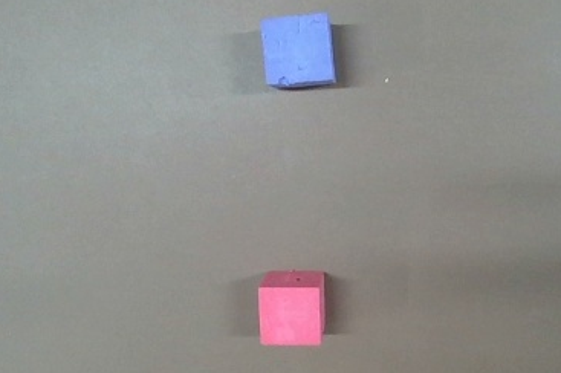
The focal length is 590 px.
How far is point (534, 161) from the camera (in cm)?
59.9
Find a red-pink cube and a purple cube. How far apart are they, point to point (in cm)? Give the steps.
Red-pink cube: pixel (291, 294), depth ≈ 57.5 cm
Purple cube: pixel (297, 42), depth ≈ 53.2 cm
Difference across the image ≈ 23.2 cm
Depth difference = 57.5 − 53.2 = 4.3 cm
Distance = √(difference across the image² + depth difference²) = √(23.2² + 4.3²) = 23.6 cm
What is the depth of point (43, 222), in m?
0.630
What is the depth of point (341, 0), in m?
0.579
